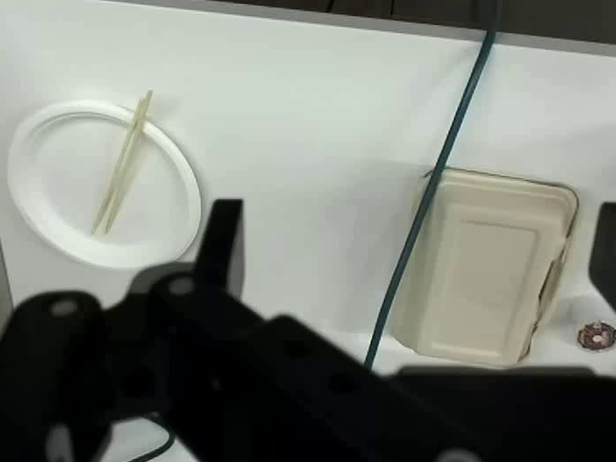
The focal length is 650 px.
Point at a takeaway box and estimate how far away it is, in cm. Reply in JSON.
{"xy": [485, 262], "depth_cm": 62.3}
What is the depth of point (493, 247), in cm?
61.5
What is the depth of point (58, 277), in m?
0.83
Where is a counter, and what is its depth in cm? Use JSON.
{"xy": [290, 104], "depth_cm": 65.7}
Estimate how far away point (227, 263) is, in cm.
12.7
